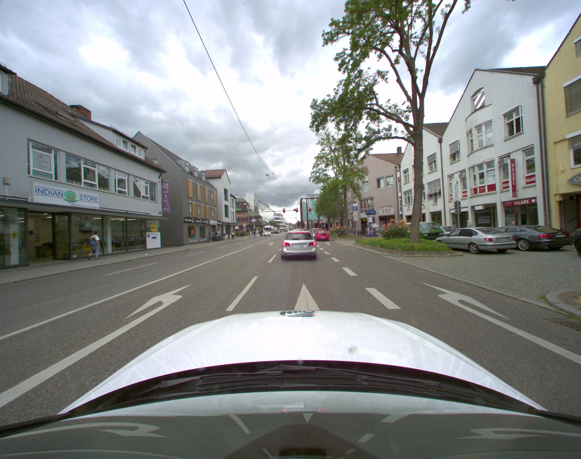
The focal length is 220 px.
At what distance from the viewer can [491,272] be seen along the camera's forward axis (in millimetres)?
6963

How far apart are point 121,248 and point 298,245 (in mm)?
18146

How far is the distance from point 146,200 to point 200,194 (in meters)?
10.7

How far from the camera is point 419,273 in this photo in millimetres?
7282

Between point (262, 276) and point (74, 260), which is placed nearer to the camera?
point (262, 276)

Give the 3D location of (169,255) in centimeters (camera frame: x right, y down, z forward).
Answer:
(-890, 193, 1549)

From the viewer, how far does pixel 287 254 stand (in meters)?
10.3

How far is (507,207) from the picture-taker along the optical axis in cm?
2105

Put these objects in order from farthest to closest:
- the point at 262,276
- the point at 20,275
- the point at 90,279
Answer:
the point at 20,275 → the point at 90,279 → the point at 262,276

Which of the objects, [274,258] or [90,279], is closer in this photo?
[90,279]

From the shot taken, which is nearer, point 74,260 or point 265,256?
point 265,256

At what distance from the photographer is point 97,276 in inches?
317

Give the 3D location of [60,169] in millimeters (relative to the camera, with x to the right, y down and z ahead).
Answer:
(-13937, -3437, 12924)

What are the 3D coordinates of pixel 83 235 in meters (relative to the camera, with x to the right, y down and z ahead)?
(-18.49, 0.64, 19.08)

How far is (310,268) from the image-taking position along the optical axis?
8303mm

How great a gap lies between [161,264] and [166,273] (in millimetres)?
3245

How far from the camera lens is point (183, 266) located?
9615 mm

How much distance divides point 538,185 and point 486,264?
43.8 feet

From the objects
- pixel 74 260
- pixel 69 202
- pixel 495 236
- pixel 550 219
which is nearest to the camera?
pixel 495 236

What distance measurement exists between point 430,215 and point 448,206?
11.9 feet

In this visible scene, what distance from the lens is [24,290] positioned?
20.9 feet

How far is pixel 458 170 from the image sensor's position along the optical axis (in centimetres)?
2341

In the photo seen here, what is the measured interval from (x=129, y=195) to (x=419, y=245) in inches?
865
